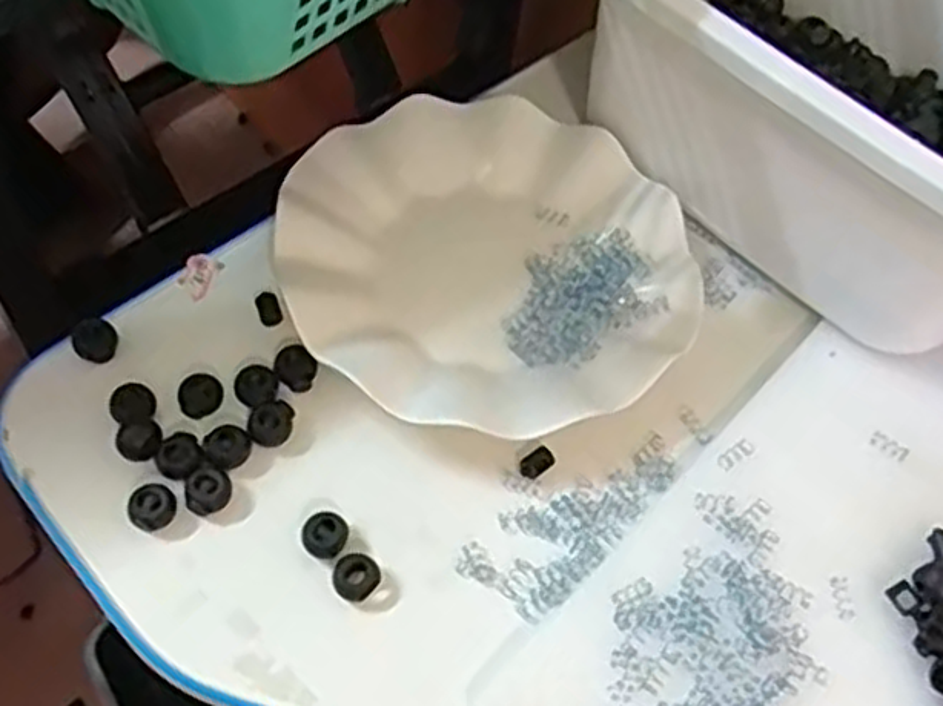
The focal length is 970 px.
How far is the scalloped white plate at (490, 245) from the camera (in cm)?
44.2
